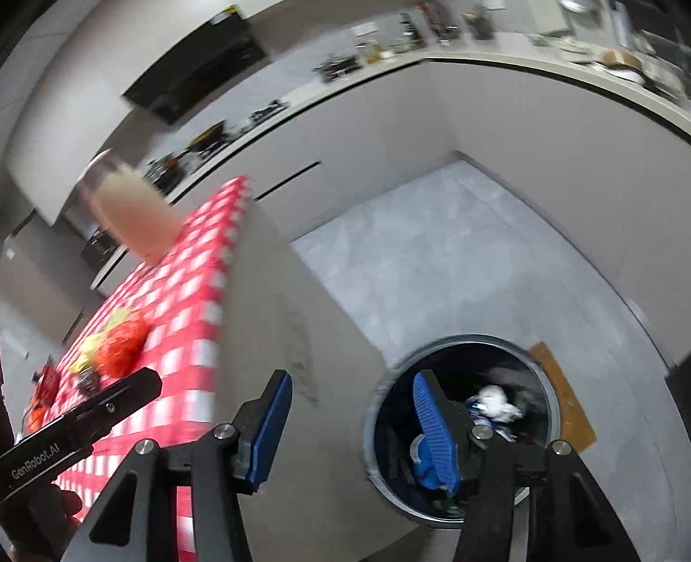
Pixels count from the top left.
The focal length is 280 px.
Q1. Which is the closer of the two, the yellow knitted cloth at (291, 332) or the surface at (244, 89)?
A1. I can't answer that: there isn't a yellow knitted cloth in the photo.

Q2. How far apart, point to point, are the grey floor at (440, 261) and the surface at (519, 182) in inches?
A2. I'd say 24.2 inches.

Q3. how far is it the surface at (310, 259) to the surface at (481, 458)
Measure in inches.
A3. About 68.1 inches, straight-line.

Q4. dist the surface at (342, 418) to the surface at (396, 477) in inches?
A4. Roughly 7.7 inches.

